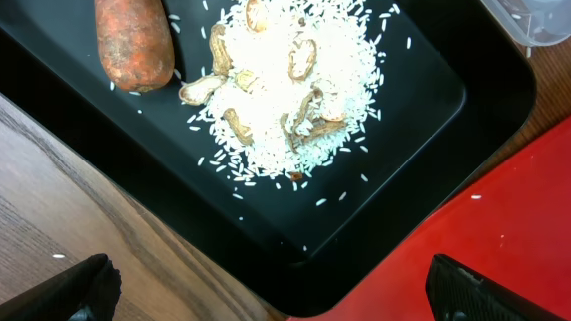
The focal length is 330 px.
camera range to the black bin located at (422,108) (cm) = 20.5
depth to the spot at (55,231) (cm) = 20.0
deeper object, the carrot located at (134,31) vs the spot at (261,218) = spot at (261,218)
closest between the spot at (474,234) and the spot at (518,95) = spot at (518,95)
the spot at (518,200) vs the spot at (401,27) depth delta (cm) = 3.4
